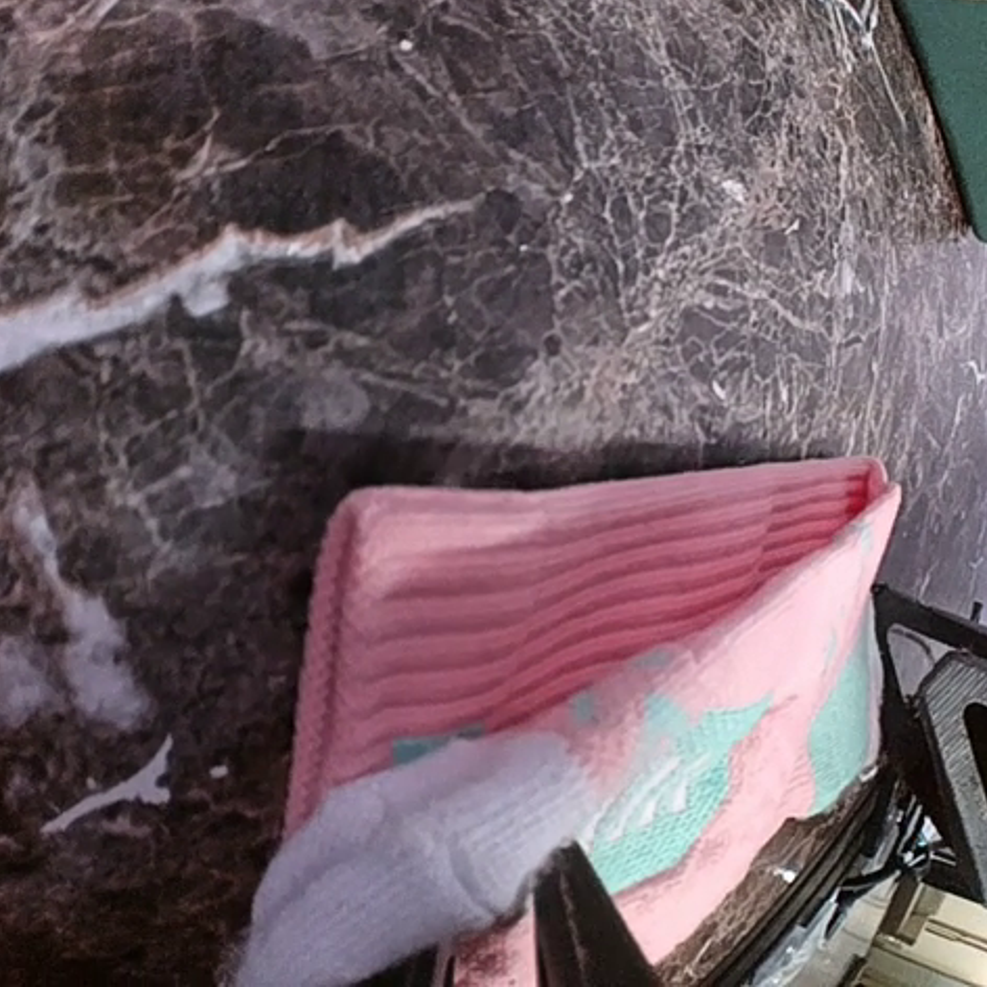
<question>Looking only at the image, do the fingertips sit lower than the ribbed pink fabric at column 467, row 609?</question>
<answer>yes</answer>
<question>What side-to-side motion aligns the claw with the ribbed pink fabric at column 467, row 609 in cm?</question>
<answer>left: 0.3</answer>
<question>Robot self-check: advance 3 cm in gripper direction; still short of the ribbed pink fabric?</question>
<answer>no</answer>
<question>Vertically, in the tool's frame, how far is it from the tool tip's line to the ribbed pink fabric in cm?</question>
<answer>up: 3.3</answer>
